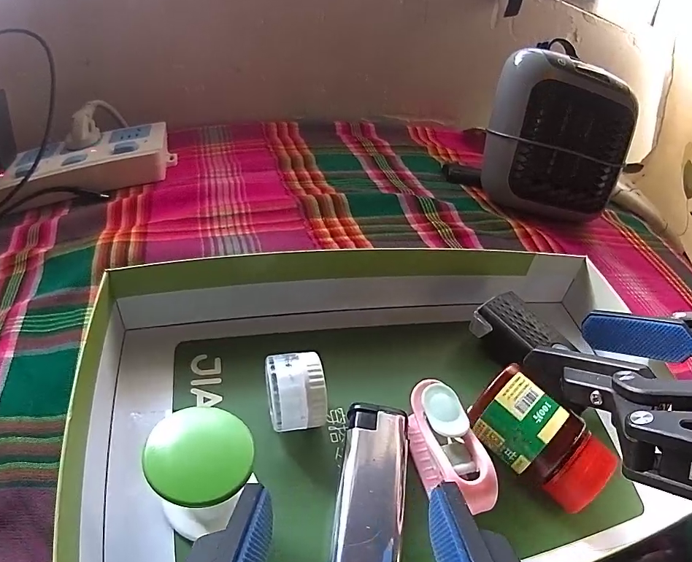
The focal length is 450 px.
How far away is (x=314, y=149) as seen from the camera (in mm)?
382

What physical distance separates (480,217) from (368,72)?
21.6cm

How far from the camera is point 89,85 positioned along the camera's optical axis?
34.6 centimetres

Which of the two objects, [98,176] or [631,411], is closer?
[631,411]

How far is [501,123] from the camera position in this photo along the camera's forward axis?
0.997 ft

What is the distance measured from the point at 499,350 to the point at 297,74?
34.0cm

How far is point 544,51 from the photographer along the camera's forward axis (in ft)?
0.905

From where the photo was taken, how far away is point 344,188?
1.069ft

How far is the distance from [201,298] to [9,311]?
0.391ft

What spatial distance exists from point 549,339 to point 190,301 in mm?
158

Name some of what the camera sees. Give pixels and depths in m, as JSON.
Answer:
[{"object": "silver lighter", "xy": [367, 519], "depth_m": 0.124}, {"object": "shallow green-rimmed box", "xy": [108, 395], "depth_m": 0.153}, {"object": "small white jar", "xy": [295, 387], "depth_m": 0.145}, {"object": "grey heater", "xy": [560, 139], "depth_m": 0.296}, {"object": "brown red-capped bottle", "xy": [539, 439], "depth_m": 0.137}, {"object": "green-capped white jar", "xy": [199, 460], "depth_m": 0.112}]

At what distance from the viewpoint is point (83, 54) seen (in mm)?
327

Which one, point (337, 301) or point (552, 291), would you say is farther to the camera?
point (552, 291)

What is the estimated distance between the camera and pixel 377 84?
0.436m

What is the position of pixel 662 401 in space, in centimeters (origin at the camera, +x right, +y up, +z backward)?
(9.5, -3.0, -10.6)

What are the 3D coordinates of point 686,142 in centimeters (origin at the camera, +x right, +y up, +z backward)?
(43.9, 21.2, -45.1)

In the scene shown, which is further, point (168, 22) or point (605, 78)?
point (168, 22)

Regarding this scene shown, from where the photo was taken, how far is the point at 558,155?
11.93 inches
